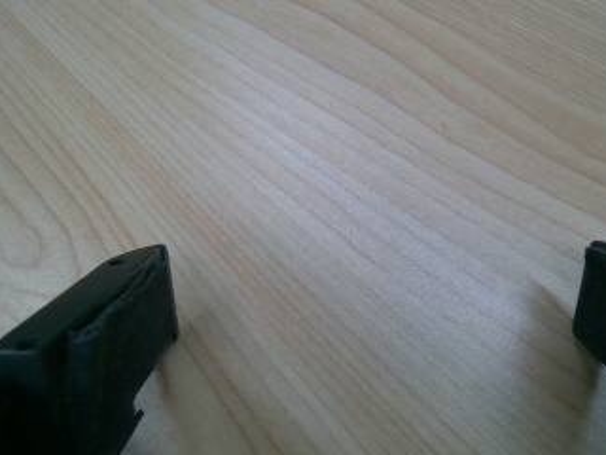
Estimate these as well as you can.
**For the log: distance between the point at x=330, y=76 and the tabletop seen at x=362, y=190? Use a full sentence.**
In the real scene, the point at x=330, y=76 and the tabletop seen at x=362, y=190 are separated by 0.044 m, point to point.

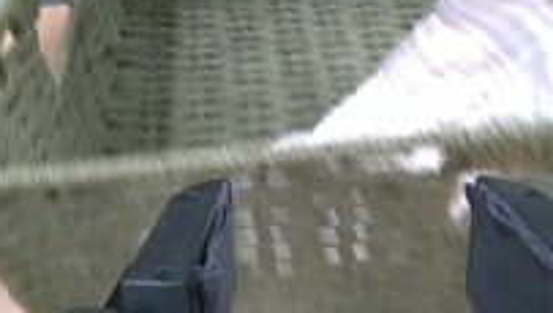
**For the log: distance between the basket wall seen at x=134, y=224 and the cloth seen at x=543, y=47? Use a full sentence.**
In the real scene, the basket wall seen at x=134, y=224 and the cloth seen at x=543, y=47 are separated by 0.138 m, point to point.

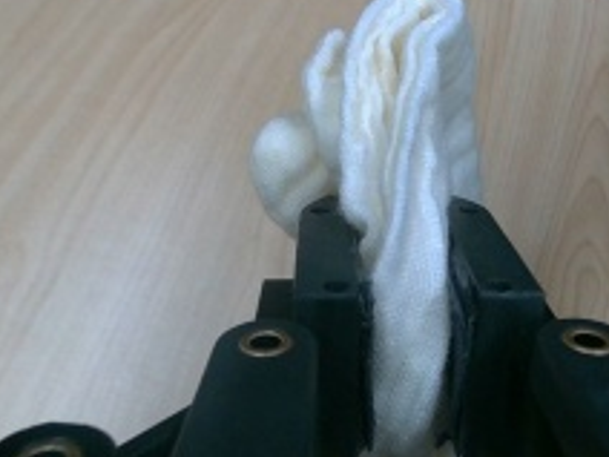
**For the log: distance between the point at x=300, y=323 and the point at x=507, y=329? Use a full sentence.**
In the real scene, the point at x=300, y=323 and the point at x=507, y=329 are separated by 0.027 m, point to point.

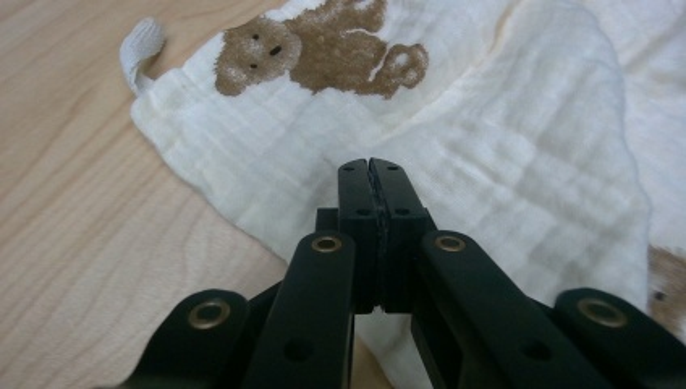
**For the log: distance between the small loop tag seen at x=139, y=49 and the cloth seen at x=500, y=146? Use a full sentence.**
In the real scene, the small loop tag seen at x=139, y=49 and the cloth seen at x=500, y=146 are separated by 0.134 m, point to point.

